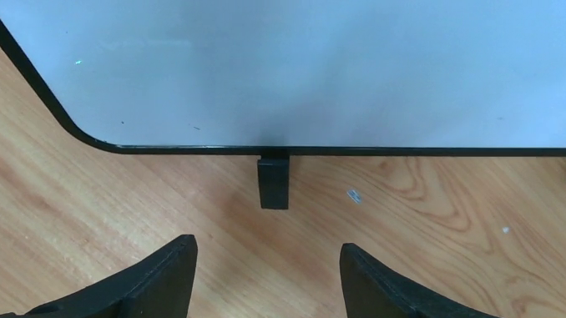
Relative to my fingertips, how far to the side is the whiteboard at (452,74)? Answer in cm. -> 6.2 cm to the right.
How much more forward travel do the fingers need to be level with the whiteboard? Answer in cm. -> About 2.9 cm along the axis.
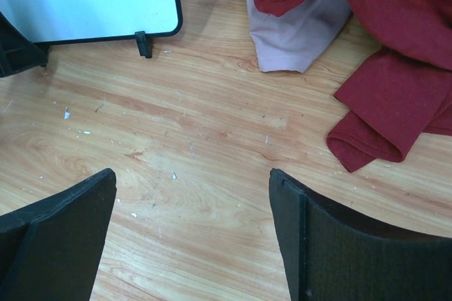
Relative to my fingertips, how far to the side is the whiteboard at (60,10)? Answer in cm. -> 17.7 cm to the left.
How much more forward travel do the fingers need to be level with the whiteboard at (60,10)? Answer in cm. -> About 27.8 cm along the axis.
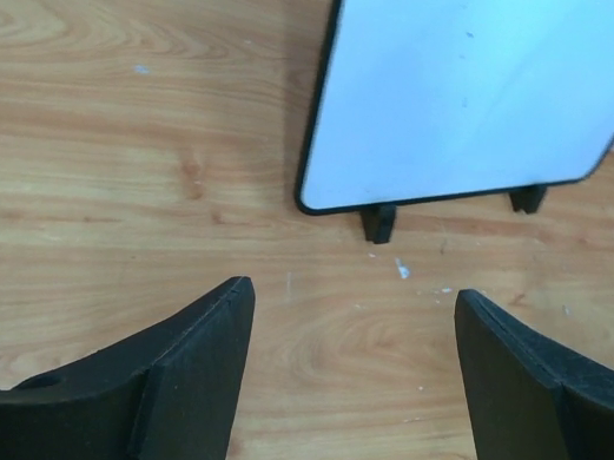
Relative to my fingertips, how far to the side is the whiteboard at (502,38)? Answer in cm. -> 8.7 cm to the right.
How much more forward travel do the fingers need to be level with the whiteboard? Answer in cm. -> About 20.5 cm along the axis.
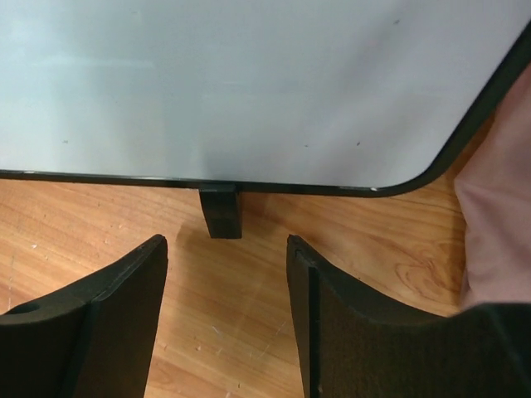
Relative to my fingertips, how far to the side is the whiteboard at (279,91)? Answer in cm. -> 1.6 cm to the right.
